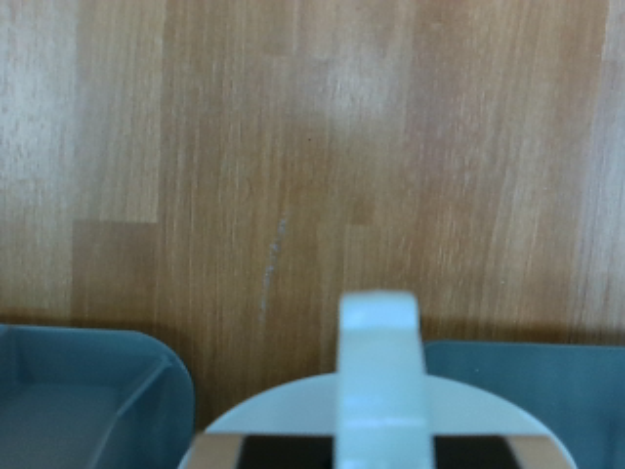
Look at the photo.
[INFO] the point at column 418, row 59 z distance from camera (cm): 20
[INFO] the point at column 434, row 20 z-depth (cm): 20
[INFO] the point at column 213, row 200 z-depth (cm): 20
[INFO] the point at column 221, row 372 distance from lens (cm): 21
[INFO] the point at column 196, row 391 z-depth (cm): 21
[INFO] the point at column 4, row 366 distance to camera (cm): 18
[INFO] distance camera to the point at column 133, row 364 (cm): 19
